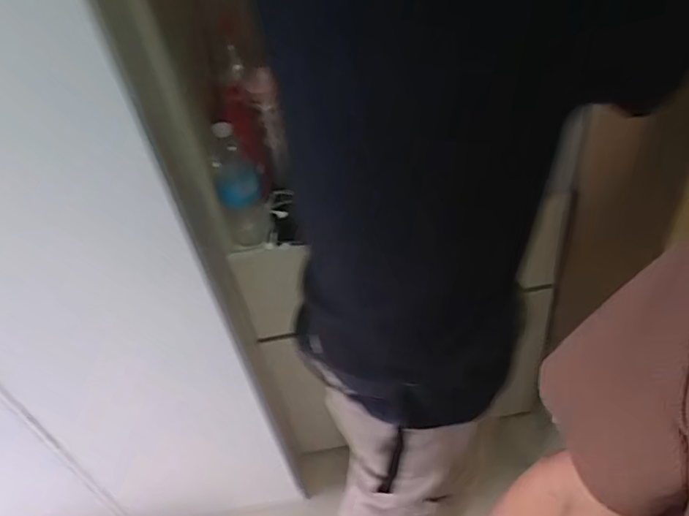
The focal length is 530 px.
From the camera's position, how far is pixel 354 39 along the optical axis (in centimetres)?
30.9

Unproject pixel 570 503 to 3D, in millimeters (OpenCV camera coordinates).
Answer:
(173, 187, 404)

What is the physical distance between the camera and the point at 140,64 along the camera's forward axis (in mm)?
769

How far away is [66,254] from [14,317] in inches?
6.39

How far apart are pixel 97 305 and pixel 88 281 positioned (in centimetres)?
5.5

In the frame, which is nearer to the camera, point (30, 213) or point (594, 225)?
point (30, 213)

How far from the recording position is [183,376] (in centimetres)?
103.0

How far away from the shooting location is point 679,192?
0.918 m

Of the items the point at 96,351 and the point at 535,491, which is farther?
the point at 96,351

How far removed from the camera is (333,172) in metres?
0.525

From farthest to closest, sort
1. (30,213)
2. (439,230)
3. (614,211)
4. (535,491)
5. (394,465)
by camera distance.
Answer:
(614,211) → (30,213) → (394,465) → (439,230) → (535,491)

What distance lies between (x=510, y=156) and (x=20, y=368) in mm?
932

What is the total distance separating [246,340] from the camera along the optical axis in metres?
1.163

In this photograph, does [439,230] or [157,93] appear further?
[157,93]

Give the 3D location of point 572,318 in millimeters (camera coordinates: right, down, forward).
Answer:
(543, 144, 1259)

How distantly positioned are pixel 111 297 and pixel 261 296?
0.305m

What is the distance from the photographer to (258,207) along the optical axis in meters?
1.026

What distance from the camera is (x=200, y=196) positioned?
94.3 centimetres

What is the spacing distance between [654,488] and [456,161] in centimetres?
26.3

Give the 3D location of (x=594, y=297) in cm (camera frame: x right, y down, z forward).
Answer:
(56.5, 8.8, 119.5)

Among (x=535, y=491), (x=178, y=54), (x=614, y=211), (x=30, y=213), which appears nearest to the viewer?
(x=535, y=491)

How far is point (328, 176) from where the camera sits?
0.535 metres

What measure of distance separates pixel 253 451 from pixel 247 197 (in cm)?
55.2
